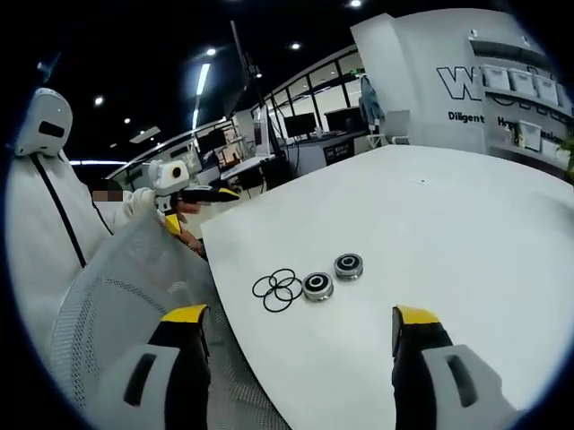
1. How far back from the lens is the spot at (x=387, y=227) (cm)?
32.8
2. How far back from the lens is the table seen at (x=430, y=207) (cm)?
33.9
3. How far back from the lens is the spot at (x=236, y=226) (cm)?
51.9
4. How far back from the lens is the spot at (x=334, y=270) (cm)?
25.9
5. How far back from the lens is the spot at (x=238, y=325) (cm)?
22.2
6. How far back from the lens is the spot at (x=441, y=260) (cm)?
21.5
